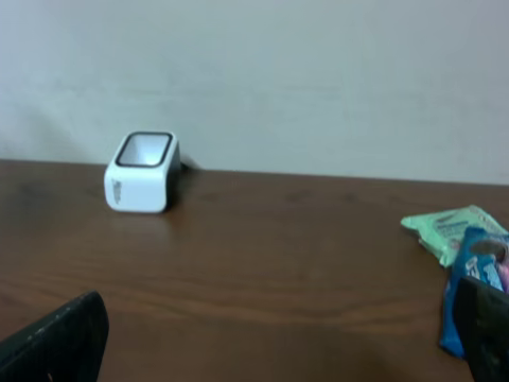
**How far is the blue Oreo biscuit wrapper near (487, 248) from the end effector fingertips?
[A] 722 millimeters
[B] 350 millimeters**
B

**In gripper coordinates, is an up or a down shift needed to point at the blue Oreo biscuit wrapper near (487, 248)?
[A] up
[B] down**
B

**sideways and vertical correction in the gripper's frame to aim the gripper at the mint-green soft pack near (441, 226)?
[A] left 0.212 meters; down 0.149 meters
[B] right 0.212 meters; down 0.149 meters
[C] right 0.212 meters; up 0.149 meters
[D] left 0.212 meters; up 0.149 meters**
B

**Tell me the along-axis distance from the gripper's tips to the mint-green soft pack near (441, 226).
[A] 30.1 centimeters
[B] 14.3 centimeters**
A

